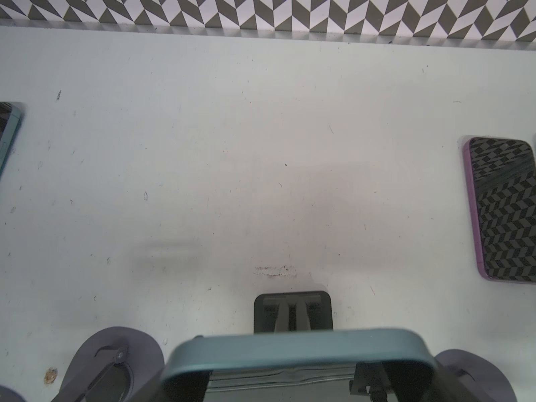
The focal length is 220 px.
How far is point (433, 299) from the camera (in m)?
0.217
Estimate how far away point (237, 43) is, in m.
0.304
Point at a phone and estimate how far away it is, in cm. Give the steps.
Position in the image: (513, 250)
Edges: (496, 138), (518, 281)
Apparent size = sqrt((518 - 496)**2 + (281 - 138)**2) = 145 px
True size ~ 14.8 cm
Distance from the camera = focal length * true size / apparent size = 220 * 14.8 / 145 = 22.5 cm
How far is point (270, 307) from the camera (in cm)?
20.4
